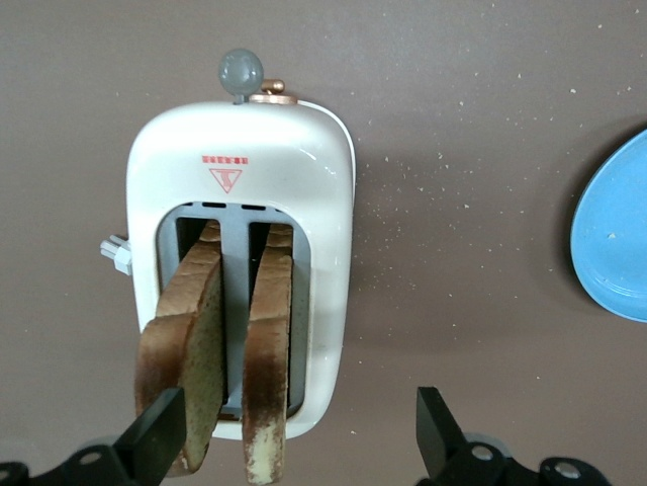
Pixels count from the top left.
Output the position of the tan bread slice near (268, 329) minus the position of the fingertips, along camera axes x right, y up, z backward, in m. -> (-0.015, 0.026, -0.008)
